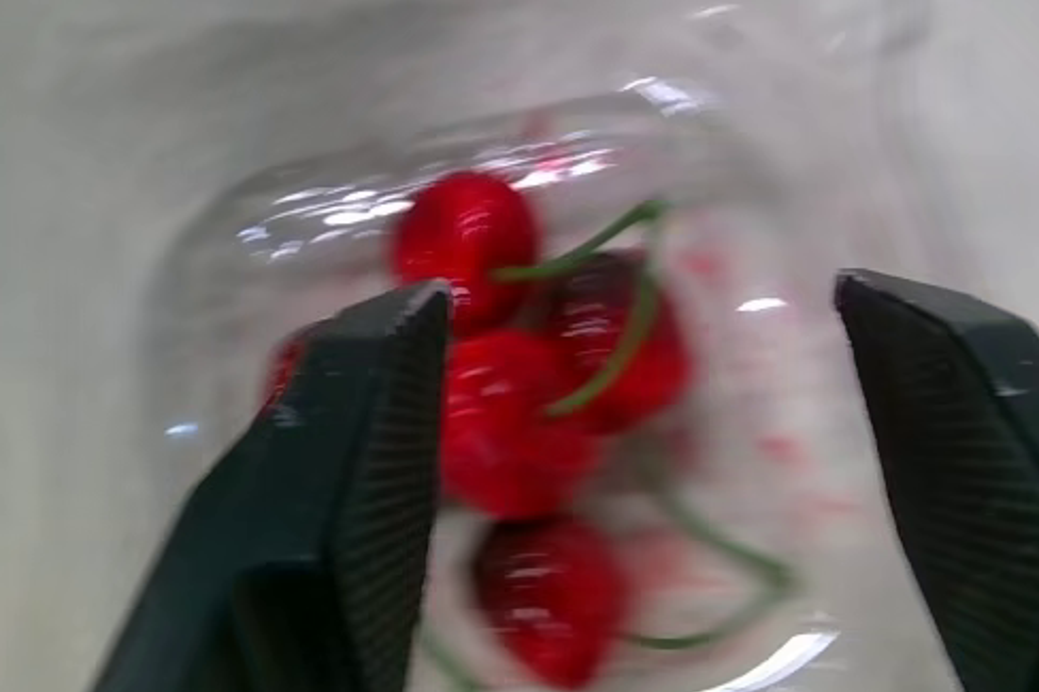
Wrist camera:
**Let's figure out how wide the cherry near (552, 584) is.**
The cherry near (552, 584) is approximately 2.8cm in width.

**What distance separates the cherry near (552, 584) from the camera?**
The cherry near (552, 584) is at a depth of 14.1cm.

